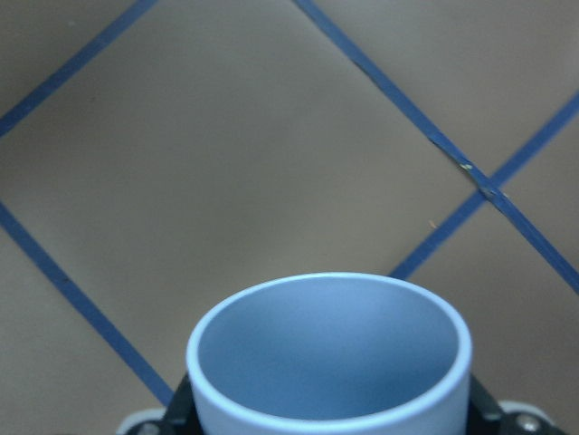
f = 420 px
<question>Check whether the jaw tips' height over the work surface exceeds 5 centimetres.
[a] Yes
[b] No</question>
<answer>[a] Yes</answer>
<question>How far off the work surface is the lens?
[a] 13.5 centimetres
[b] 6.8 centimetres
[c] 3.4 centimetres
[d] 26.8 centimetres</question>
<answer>[d] 26.8 centimetres</answer>
